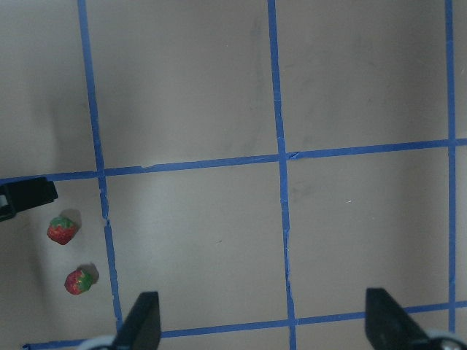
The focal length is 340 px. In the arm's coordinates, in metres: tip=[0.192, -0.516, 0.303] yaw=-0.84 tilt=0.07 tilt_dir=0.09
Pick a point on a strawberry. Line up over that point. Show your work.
Strawberry: pixel (62, 230)
Where the gripper would land: (236, 208)
Gap right in the image ≈ -0.222 m
Gap up in the image ≈ -0.017 m
Image right, in the arm's axes = (cos(yaw), sin(yaw)) = (cos(-0.84), sin(-0.84)) = (0.667, -0.745)
Image up, in the arm's axes = (-sin(yaw), cos(yaw)) = (0.745, 0.667)
Move = gap right × image right + gap up × image up = -0.222 × (0.667, -0.745) + (-0.017) × (0.745, 0.667) = (-0.161, 0.154) m
New position = tip + move = (0.192, -0.516) + (-0.161, 0.154) = (0.031, -0.362) m
Length of the move = √((-0.161)² + 0.154²) = 0.223 m
Lined up before moving (within 0.02 m)? 0.223 ≥ 0.02, so no
